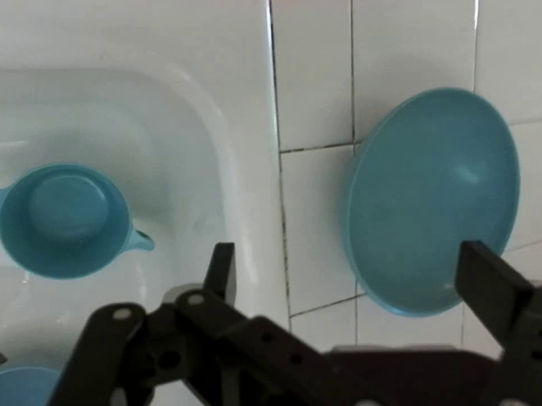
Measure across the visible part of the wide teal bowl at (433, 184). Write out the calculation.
True size ≈ 14.2 cm
Opposite edges: (360, 282), (500, 115)
Apparent size = sqrt((500 - 360)^2 + (282 - 115)^2) = 218 px
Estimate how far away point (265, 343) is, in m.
0.090
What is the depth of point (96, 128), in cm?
37.6
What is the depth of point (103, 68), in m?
0.212
